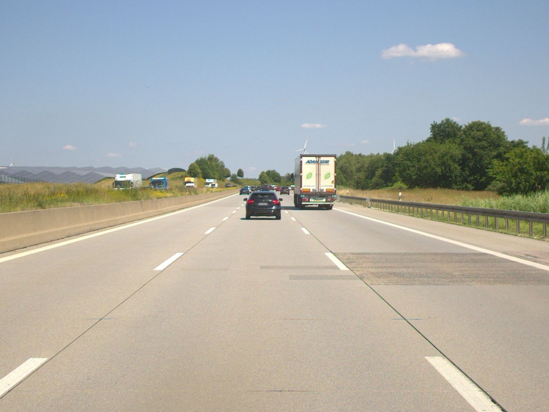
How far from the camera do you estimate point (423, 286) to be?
1872 centimetres

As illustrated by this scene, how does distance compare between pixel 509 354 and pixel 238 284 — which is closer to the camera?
pixel 509 354

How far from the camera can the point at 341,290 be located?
1772cm

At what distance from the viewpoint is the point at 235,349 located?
37.2 ft

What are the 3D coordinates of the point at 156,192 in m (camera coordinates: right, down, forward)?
(-6.60, -0.73, 66.52)

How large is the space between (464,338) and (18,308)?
5894mm

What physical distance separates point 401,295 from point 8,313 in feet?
18.7

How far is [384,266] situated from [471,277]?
3.44 m

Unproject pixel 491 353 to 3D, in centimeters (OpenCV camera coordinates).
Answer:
(203, 137, 1109)

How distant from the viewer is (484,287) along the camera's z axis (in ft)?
60.6

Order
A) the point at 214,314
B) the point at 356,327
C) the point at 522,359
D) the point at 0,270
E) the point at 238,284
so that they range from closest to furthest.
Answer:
the point at 522,359 → the point at 356,327 → the point at 214,314 → the point at 238,284 → the point at 0,270

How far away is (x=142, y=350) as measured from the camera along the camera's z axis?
36.6 ft

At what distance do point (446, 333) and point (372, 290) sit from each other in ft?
17.2

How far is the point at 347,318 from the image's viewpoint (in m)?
14.0

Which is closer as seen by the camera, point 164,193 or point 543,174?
point 164,193

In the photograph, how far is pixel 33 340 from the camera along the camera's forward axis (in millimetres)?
11883

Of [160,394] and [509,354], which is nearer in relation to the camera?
[160,394]

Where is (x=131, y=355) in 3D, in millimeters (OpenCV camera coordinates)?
(-1297, 1354, 10824)

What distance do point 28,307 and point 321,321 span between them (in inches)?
153

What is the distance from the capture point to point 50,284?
60.9 feet

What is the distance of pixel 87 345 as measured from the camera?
38.2ft

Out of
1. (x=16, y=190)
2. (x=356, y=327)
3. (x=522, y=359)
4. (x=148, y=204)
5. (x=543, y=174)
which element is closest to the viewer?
(x=522, y=359)

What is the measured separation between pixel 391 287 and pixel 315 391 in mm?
9672
